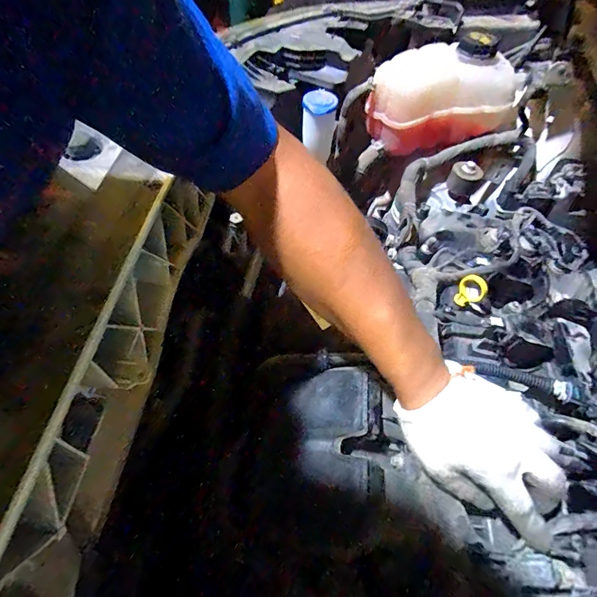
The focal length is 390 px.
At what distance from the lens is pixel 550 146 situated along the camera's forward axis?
630 millimetres

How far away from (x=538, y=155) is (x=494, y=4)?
1.016ft

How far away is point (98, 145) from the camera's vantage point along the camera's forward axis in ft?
1.689

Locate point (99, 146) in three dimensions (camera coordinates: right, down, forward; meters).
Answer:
(-0.262, -0.200, 0.515)

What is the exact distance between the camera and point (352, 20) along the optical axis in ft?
2.116

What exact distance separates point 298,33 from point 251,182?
1.479 feet

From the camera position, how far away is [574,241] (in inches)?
24.05

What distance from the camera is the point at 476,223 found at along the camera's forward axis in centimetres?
56.8

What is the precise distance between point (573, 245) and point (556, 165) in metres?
0.137

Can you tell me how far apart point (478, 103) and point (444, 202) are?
0.536 feet

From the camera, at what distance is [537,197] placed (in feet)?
2.115

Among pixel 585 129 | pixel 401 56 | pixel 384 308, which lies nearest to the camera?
pixel 384 308

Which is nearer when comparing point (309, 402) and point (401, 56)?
point (309, 402)

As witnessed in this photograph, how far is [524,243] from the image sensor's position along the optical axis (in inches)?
22.07

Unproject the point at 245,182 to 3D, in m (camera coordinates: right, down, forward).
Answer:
(-0.045, -0.097, 0.326)

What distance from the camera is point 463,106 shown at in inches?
25.11

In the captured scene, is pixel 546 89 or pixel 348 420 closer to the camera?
pixel 348 420

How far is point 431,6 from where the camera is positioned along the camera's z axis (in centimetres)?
69.9

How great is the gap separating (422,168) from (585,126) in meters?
0.240

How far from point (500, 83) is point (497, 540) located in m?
0.626

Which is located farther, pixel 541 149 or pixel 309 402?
pixel 541 149

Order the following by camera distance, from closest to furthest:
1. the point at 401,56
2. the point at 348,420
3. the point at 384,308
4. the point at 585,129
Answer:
the point at 384,308 < the point at 348,420 < the point at 585,129 < the point at 401,56

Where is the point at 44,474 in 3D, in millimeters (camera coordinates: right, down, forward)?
(-161, 112, 247)
